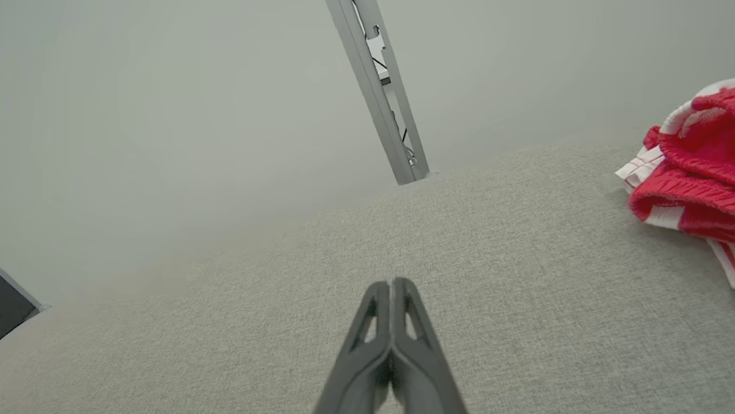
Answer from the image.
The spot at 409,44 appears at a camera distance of 64.3 centimeters.
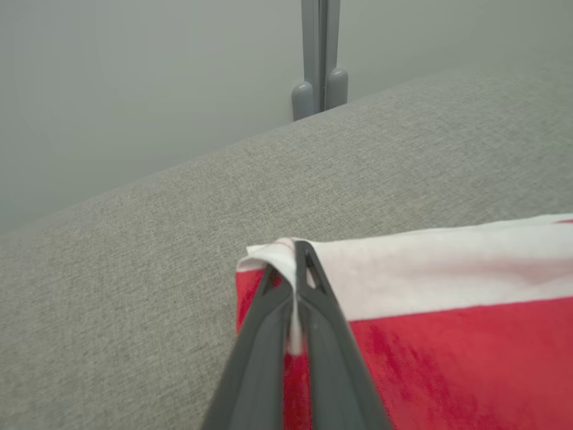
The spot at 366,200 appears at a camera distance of 15.8 centimeters.
